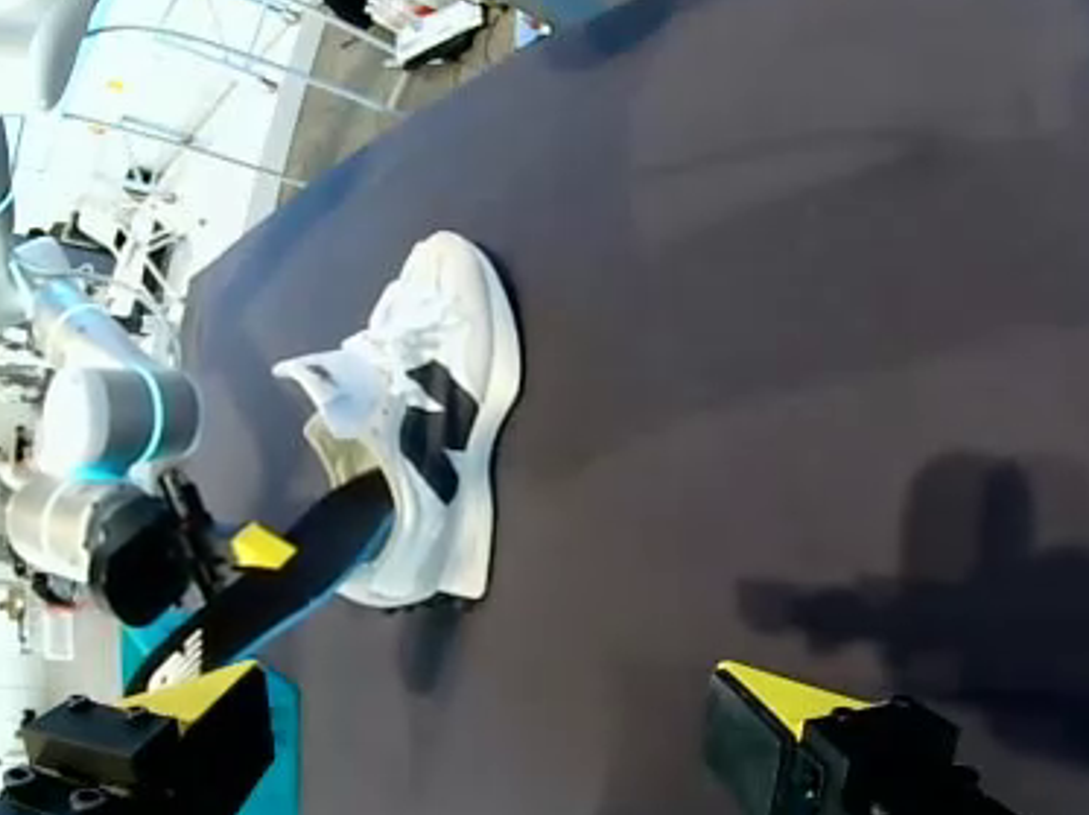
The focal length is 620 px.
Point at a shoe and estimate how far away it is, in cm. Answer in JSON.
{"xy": [416, 398], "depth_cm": 42.1}
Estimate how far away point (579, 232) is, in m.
0.429
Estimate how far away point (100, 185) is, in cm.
385.5
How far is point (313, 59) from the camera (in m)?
2.996
